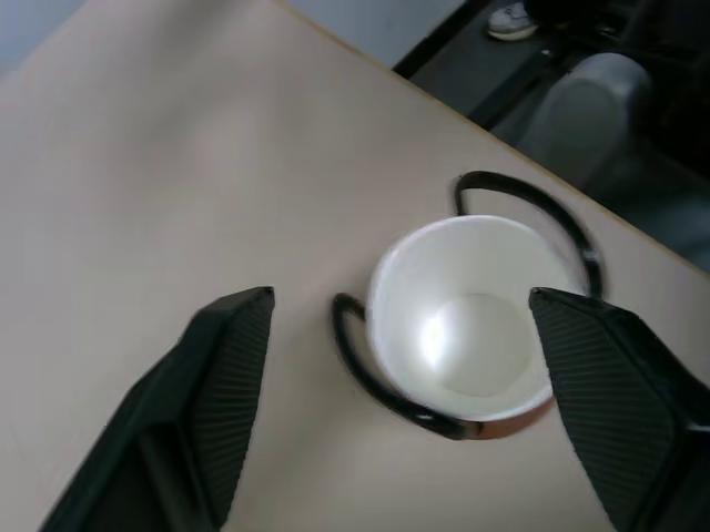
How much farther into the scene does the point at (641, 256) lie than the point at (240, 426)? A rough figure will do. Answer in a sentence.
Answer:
Measured from the camera, the point at (641, 256) sits behind the point at (240, 426) by 166 millimeters.
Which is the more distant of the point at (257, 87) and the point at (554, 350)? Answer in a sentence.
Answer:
From the camera's viewpoint, the farther of the point at (257, 87) and the point at (554, 350) is the point at (257, 87).
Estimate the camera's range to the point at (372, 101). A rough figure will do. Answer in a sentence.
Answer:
The picture puts the point at (372, 101) at a depth of 328 millimeters.
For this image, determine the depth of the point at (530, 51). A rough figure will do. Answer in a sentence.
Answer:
The point at (530, 51) is at a depth of 1043 millimeters.
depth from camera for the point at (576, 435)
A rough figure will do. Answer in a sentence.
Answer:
The camera sees the point at (576, 435) at a depth of 85 millimeters.
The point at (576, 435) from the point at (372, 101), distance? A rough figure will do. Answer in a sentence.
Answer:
The estimated distance from the point at (372, 101) to the point at (576, 435) is 291 millimeters.
